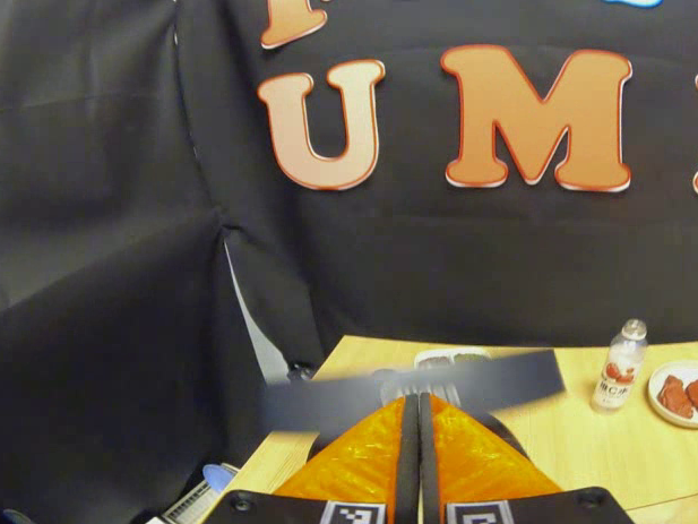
From the camera, point (261, 277) is more distant than point (264, 29) by 38.2 cm.
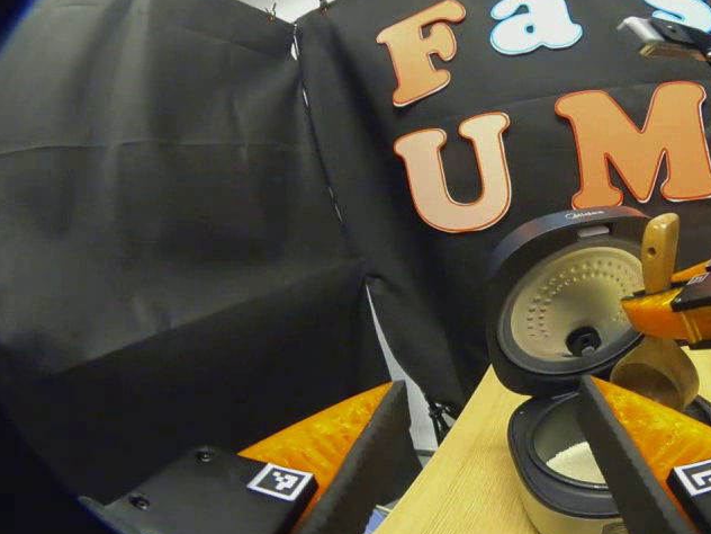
From the camera, point (447, 236) is more distant than point (554, 45) by 33.8 cm.
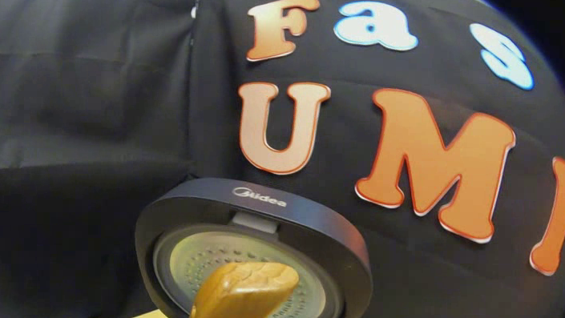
From the camera, point (92, 272) is more distant than point (339, 304) by 58.9 cm.
